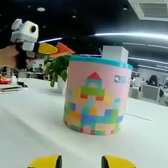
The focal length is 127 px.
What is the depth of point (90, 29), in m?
3.89
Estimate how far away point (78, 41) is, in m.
5.26
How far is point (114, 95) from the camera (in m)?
0.32
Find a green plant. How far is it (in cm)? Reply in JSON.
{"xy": [56, 67], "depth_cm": 81.1}
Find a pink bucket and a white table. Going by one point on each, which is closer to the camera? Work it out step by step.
Pink bucket: pixel (94, 103), depth ≈ 31.9 cm
White table: pixel (163, 151), depth ≈ 25.0 cm
Depths: 25.0 < 31.9
Closer to the camera: white table
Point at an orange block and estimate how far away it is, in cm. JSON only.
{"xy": [64, 47], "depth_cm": 28.9}
